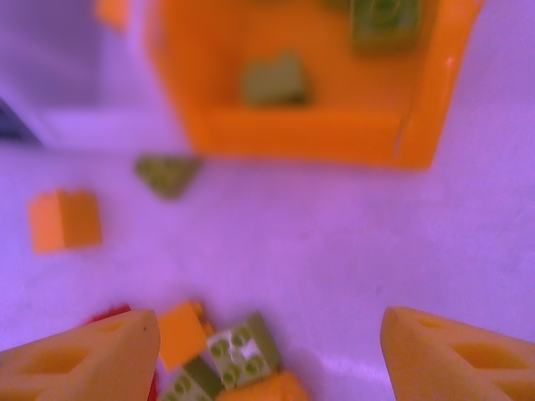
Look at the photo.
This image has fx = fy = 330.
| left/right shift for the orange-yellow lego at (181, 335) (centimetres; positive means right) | -5 |
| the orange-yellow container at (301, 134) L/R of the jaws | right |
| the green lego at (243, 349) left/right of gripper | left |
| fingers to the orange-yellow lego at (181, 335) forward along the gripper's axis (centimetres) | 7 |
